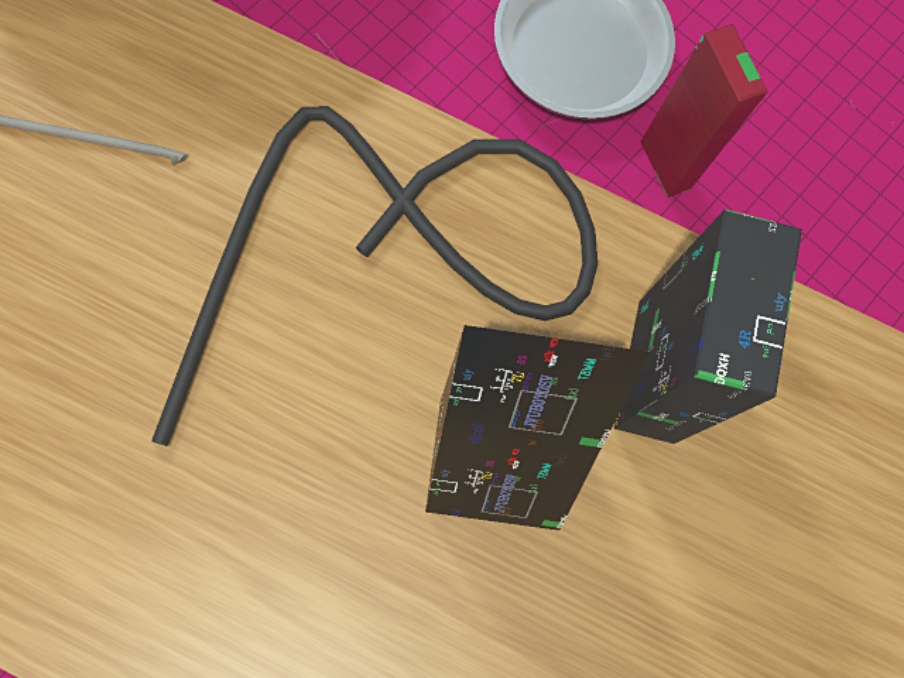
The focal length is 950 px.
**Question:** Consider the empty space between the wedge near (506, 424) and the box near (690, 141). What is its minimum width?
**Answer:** 101 millimetres

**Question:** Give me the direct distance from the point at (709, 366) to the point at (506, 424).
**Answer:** 64 millimetres

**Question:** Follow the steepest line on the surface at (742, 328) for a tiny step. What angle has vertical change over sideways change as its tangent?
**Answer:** 0 deg

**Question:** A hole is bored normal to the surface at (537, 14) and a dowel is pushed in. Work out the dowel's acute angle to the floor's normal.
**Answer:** 0 deg

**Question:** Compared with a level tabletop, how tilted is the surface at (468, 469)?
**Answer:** 69 deg

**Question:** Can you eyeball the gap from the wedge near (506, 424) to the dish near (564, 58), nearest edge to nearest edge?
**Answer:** 119 millimetres

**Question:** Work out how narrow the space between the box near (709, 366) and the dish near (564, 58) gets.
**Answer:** 74 millimetres

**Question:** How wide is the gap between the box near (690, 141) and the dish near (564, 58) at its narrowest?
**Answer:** 10 millimetres

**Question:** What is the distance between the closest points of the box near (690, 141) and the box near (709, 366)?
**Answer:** 47 millimetres

